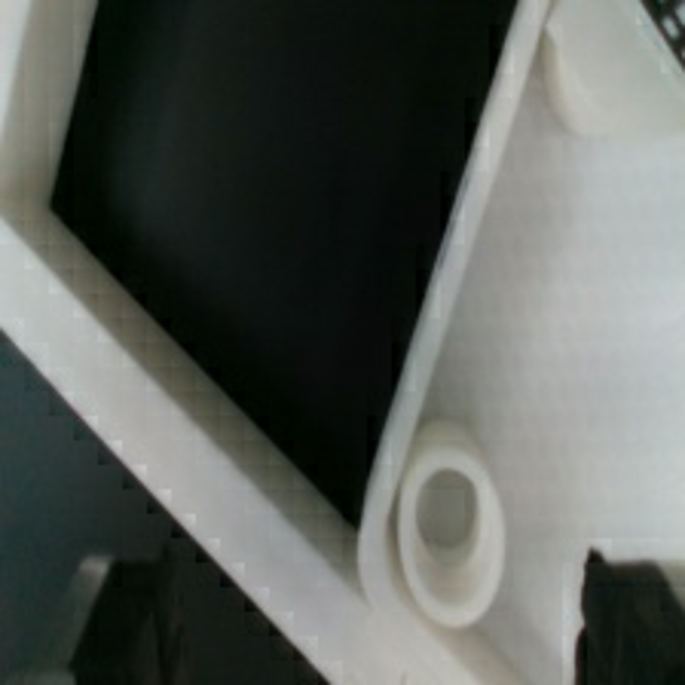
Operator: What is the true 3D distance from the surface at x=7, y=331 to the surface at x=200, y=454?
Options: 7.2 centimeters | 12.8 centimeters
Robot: 7.2 centimeters
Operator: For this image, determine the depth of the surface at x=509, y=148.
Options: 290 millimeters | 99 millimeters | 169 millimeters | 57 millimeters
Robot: 169 millimeters
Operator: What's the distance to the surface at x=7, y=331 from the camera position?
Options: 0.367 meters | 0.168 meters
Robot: 0.168 meters
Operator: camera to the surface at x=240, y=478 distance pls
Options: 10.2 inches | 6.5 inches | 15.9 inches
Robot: 6.5 inches
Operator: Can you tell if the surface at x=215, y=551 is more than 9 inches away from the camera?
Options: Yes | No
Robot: No
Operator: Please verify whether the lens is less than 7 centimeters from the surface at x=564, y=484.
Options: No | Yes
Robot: No
